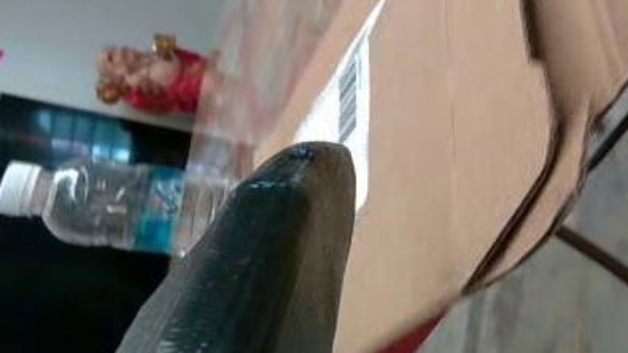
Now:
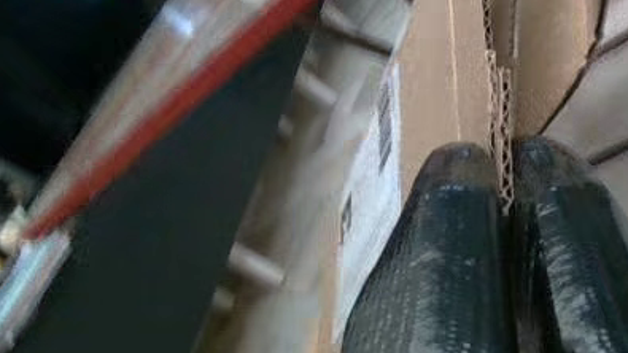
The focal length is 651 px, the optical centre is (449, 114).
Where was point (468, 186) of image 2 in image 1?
on the gripper
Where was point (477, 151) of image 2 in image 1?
on the gripper
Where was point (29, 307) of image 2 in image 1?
out of view
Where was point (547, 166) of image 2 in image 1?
on the gripper
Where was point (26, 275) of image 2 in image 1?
out of view
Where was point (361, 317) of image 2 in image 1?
on the gripper
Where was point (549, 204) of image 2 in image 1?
on the gripper
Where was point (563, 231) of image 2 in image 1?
on the gripper
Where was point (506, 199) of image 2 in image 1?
on the gripper
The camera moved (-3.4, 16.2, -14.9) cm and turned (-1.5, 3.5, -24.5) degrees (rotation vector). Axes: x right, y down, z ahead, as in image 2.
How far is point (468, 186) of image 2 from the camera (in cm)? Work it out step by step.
In image 1: it moves with the camera, so can't triangulate
Estimated depth ≈ 7.3 cm
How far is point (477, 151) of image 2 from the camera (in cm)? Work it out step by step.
In image 1: it moves with the camera, so can't triangulate
Estimated depth ≈ 8.4 cm
